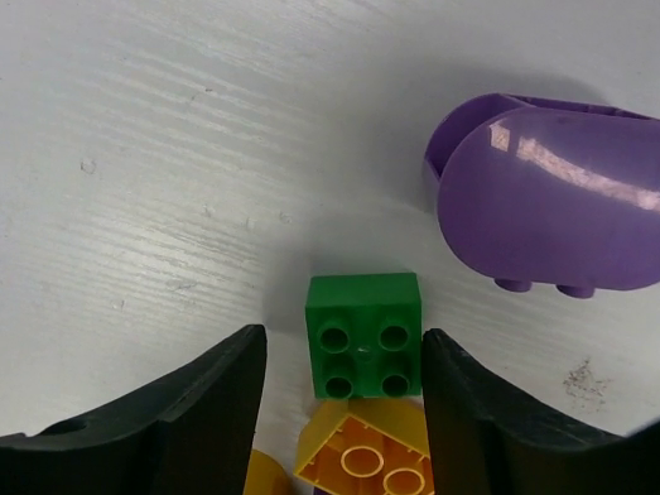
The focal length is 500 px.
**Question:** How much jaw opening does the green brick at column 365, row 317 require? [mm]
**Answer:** 30 mm

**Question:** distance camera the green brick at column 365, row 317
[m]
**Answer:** 0.129 m

